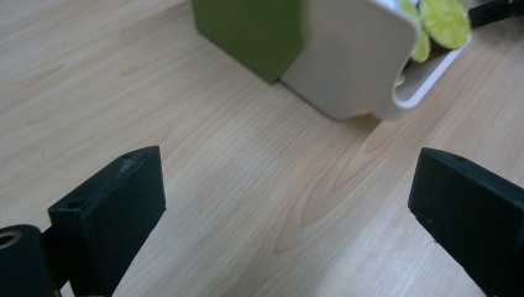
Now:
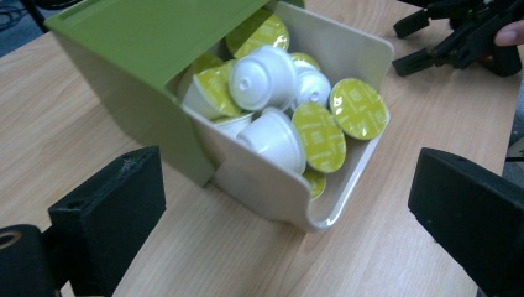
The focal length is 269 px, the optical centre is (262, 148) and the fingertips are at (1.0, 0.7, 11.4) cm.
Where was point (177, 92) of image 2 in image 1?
out of view
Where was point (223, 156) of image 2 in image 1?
[313, 29]
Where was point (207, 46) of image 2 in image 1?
out of view
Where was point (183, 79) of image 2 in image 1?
out of view
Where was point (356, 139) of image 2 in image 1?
[439, 45]
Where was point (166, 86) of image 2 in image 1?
out of view
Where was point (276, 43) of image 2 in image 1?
out of view
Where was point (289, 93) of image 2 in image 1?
out of view
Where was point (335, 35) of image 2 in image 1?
out of view
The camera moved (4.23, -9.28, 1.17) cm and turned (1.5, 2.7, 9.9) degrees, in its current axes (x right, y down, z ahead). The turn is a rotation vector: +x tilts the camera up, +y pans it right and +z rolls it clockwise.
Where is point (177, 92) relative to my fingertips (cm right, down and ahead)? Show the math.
Same point in image 1: out of view, so can't triangulate
Depth by eye ≈ 19.7 cm
Right of the camera = (x - centre x) · depth / focal length = (177 - 262) · 19.7 / 269 = -6.2 cm
Down from the camera = (y - centre y) · depth / focal length = (92 - 148) · 19.7 / 269 = -4.1 cm
From the fingertips = (right, down, depth) - fingertips = (-6.2, -4.1, 19.7) - (1.0, 0.7, 11.4) = (-7.2, -4.8, 8.3) cm
Between the fingers? no
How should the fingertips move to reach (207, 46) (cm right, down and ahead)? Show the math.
Same point in image 1: out of view, so can't triangulate
Depth by eye ≈ 17.3 cm
Right of the camera = (x - centre x) · depth / focal length = (207 - 262) · 17.3 / 269 = -3.5 cm
Down from the camera = (y - centre y) · depth / focal length = (46 - 148) · 17.3 / 269 = -6.6 cm
From the fingertips = (right, down, depth) - fingertips = (-3.5, -6.6, 17.3) - (1.0, 0.7, 11.4) = (-4.5, -7.3, 5.9) cm
Between the fingers? no
